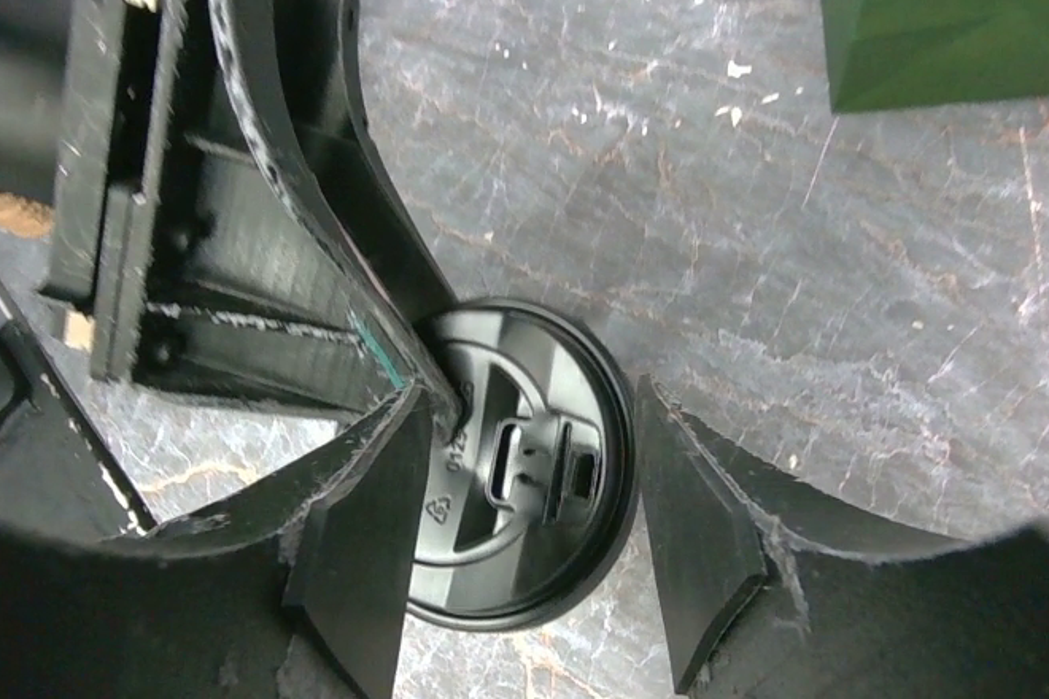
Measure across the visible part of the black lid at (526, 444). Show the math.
Physical span: about 8.4 cm
Opposite edges: (518, 627), (533, 305)
Span in the image = sqrt((533 - 518)^2 + (627 - 305)^2) = 322 px
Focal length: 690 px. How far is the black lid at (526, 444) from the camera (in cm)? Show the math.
Distance = focal length * physical span / span in the image = 690 * 8.4 / 322 = 18.0 cm
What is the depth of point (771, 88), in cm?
31.9
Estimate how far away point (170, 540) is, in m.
0.065
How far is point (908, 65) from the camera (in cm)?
27.4
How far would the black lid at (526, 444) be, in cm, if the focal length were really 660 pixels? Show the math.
Distance = focal length * physical span / span in the image = 660 * 8.4 / 322 = 17.2 cm
